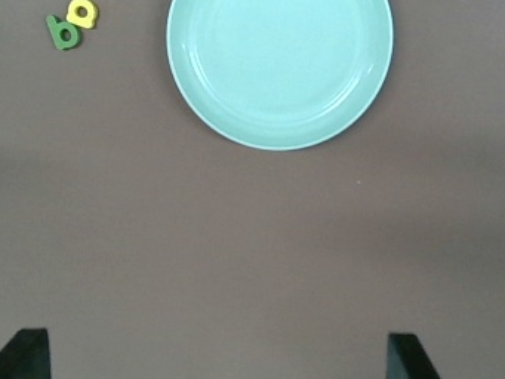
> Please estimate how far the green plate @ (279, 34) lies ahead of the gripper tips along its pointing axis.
368 mm from the fingertips.
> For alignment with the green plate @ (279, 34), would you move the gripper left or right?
That's right.
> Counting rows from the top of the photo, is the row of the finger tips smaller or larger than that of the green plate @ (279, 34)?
The row number is larger for the finger tips.
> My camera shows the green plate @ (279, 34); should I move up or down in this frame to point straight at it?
Up in the wrist-cam view.
